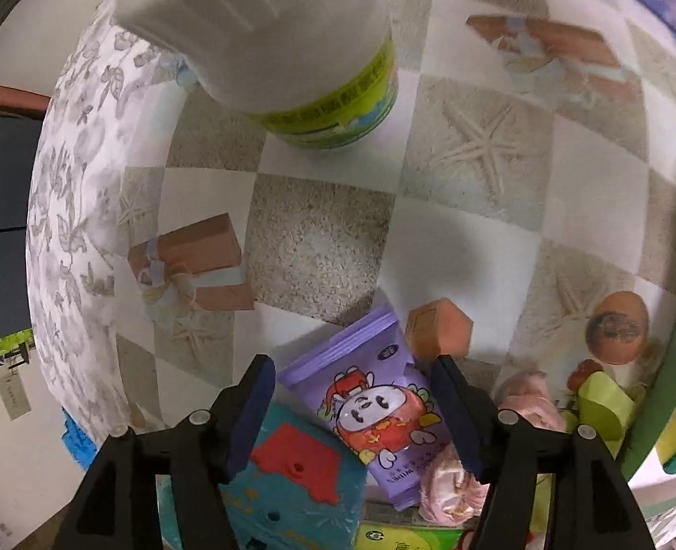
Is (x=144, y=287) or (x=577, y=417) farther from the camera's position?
(x=144, y=287)

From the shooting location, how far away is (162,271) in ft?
0.456

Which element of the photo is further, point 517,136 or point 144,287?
point 144,287

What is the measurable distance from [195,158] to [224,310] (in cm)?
7.6

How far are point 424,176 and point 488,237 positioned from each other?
33 millimetres

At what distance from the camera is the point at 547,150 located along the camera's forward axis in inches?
3.42

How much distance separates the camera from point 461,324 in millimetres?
106

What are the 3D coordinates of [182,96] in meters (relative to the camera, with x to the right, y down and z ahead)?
(-0.087, -0.099, 0.122)

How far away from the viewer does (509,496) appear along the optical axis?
0.137 ft

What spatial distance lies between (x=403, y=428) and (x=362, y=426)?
17mm

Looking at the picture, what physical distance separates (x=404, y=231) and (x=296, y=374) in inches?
2.85

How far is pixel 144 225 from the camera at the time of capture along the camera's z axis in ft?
0.455

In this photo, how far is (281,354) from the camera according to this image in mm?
127

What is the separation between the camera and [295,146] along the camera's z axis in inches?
4.35

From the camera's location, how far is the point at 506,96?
0.287 feet

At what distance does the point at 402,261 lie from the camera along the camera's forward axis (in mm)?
109

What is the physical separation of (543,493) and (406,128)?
0.205 meters

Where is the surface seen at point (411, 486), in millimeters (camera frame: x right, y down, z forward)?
(33, 97, 106)

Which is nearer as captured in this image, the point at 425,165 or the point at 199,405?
the point at 425,165

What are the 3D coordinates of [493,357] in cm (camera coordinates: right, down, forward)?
(6.4, 3.4, 10.4)

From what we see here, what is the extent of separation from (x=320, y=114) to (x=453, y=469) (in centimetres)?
13.7
